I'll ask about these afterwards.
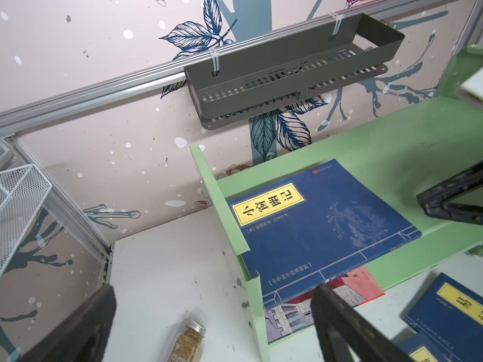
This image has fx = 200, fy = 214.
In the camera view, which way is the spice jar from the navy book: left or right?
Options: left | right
left

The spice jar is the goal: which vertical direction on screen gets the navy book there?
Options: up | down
down

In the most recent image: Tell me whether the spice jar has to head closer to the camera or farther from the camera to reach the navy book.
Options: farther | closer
closer

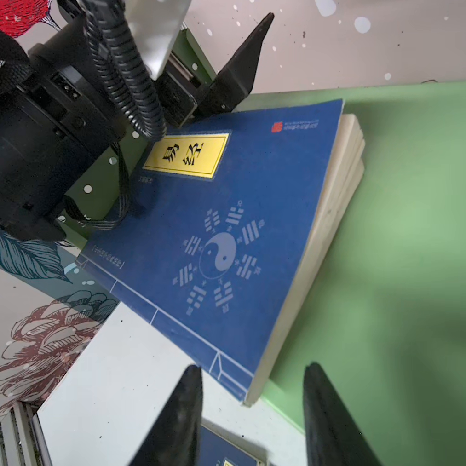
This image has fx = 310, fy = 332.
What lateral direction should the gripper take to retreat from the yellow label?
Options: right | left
right

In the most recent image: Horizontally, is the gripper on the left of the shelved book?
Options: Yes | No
No

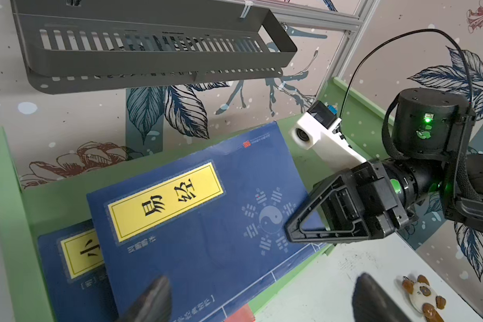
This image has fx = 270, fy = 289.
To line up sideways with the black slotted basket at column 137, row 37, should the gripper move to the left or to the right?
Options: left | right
left

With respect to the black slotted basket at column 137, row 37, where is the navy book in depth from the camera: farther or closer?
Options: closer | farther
closer

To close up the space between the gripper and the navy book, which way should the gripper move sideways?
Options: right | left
left

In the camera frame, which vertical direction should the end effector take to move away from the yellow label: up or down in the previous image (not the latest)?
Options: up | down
down

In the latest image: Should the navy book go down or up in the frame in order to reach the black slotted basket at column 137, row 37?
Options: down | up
up

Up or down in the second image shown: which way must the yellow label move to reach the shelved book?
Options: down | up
down

